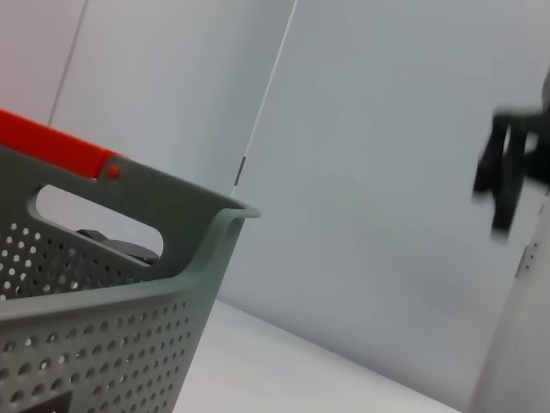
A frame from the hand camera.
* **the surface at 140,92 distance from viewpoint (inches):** 26.0
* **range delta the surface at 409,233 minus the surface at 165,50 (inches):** 6.7
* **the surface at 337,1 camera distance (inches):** 34.7
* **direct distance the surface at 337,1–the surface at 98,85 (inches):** 16.2
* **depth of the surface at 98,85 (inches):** 23.6
